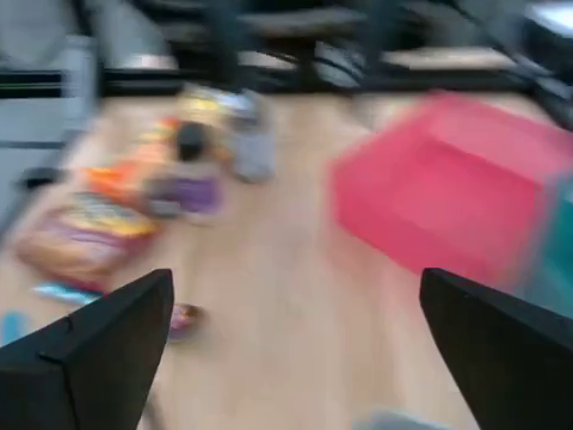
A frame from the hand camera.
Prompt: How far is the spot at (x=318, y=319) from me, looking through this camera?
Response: 36.0 cm

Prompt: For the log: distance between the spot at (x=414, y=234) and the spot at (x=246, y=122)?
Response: 22.1 cm

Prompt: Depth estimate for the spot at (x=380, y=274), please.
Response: 39.8 cm

